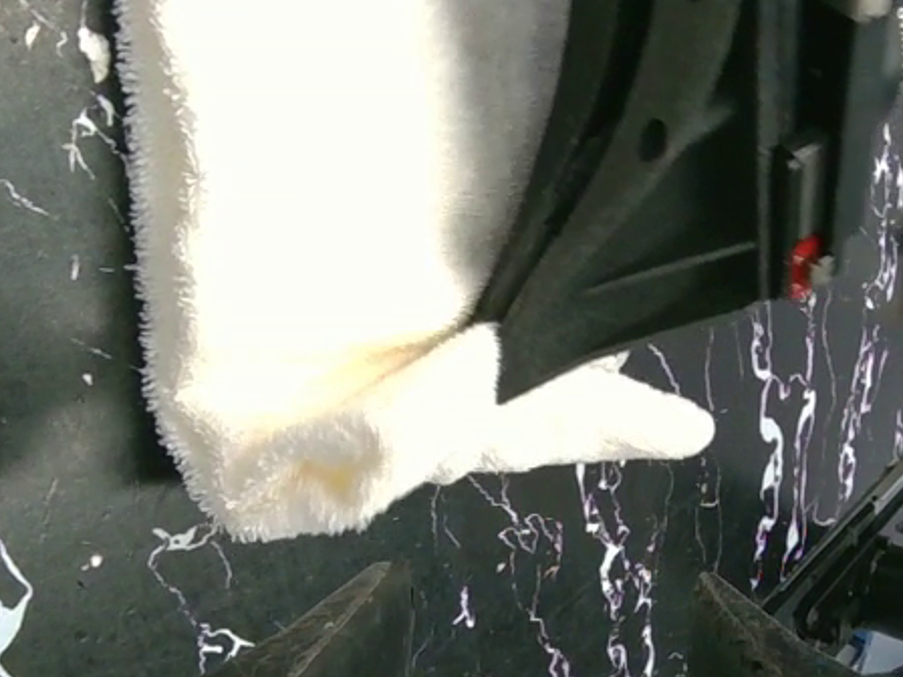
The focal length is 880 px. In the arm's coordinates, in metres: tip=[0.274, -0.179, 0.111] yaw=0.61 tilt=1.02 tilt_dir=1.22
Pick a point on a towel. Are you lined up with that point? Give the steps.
Towel: pixel (341, 97)
Going straight down, the gripper lands at: (245, 467)
Gap right in the image ≈ 0.035 m
Gap up in the image ≈ 0.079 m
Image right, in the arm's axes = (cos(yaw), sin(yaw)) = (cos(0.61), sin(0.61)) = (0.820, 0.573)
Image up, in the arm's axes = (-sin(yaw), cos(yaw)) = (-0.573, 0.820)
Move = gap right · image right + gap up · image up = 0.035 · (0.820, 0.573) + 0.079 · (-0.573, 0.820) = (-0.017, 0.085) m
Target = tip + move = (0.274, -0.179) + (-0.017, 0.085) = (0.257, -0.094) m
Length of the move = √((-0.017)² + 0.085²) = 0.087 m
Lined up (within 0.02 m)? 0.087 ≥ 0.02, so no
